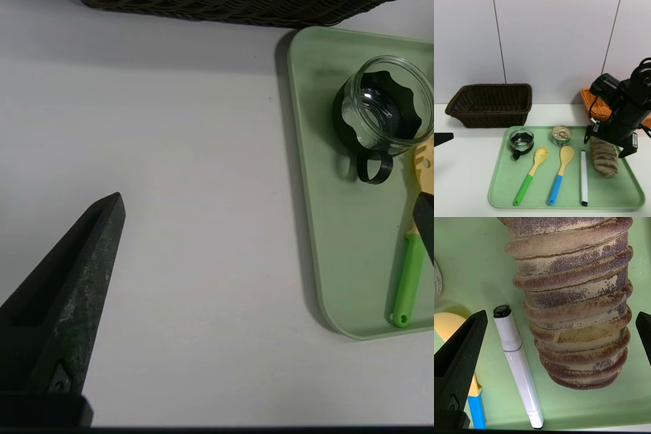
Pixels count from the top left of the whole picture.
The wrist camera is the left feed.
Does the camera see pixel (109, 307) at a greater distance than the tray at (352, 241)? No
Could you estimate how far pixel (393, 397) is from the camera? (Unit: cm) 29.5 cm from the camera.
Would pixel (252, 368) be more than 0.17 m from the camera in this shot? Yes
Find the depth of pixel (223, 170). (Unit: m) About 0.300 m.
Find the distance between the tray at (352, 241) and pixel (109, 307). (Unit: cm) Best guess: 19.3 cm.
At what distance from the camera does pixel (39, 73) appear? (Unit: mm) 282 mm, roughly.
